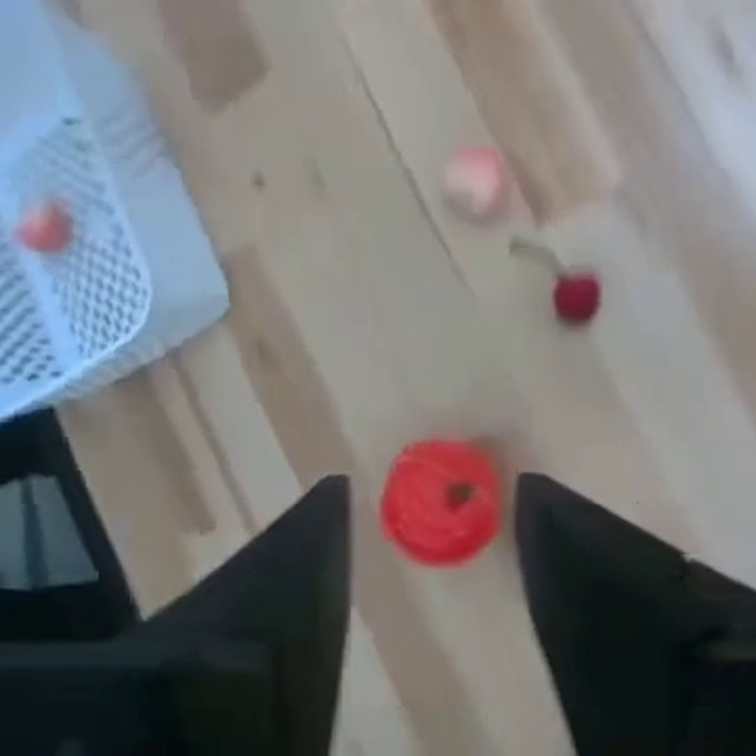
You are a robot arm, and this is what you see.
### Fingertips: closer than 4.3 in to the red pepper at (435,505)? (Y/N)
N

